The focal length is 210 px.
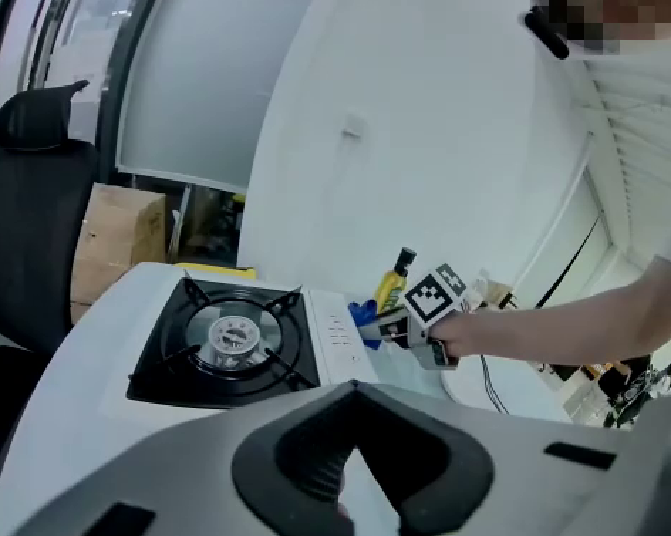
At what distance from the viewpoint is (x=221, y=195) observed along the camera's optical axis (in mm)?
1754

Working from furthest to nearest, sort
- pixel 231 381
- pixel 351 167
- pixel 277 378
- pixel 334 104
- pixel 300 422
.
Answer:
1. pixel 351 167
2. pixel 334 104
3. pixel 277 378
4. pixel 231 381
5. pixel 300 422

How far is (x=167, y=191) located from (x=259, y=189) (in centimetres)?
85.9

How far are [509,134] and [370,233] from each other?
1.072 m

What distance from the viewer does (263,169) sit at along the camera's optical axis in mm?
883

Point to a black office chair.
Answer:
(30,235)

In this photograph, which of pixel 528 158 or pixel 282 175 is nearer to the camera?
pixel 282 175

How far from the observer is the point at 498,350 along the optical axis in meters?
0.233

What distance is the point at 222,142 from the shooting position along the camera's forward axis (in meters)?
1.050

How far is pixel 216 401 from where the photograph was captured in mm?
183

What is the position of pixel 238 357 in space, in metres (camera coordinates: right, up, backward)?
(-0.119, -0.107, -0.237)

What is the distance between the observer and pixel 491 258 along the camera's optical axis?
1413 millimetres

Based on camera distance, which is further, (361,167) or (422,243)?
(422,243)

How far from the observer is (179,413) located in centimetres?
15.8

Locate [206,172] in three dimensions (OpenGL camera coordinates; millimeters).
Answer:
(-752, 559, -1119)

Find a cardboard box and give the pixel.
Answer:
[115, 240]

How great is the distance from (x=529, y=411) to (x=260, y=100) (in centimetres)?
165.2

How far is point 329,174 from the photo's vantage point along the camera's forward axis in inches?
37.36

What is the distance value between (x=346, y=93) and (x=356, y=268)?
0.872m
